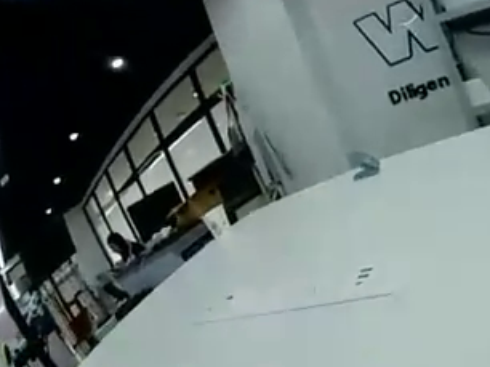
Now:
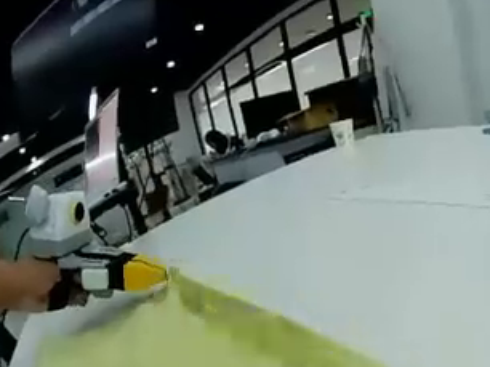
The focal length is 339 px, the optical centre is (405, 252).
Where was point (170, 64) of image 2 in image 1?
[56, 181]
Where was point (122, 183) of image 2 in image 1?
[22, 340]
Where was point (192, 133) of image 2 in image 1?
[95, 248]
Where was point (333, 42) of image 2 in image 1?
[203, 119]
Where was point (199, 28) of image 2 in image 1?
[74, 137]
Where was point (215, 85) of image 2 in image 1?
[104, 192]
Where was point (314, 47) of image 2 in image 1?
[187, 129]
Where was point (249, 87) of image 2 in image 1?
[135, 186]
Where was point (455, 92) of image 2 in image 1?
[329, 137]
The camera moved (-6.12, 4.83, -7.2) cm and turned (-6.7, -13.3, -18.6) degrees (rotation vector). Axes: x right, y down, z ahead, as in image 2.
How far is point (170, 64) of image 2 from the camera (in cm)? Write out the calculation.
Match in image 1: (56, 181)
Lens distortion: too large to triangulate
Depth: about 387.6 cm
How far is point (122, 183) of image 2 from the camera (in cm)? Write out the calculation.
Match in image 1: (22, 340)
Lens distortion: too large to triangulate
Depth: about 58.9 cm
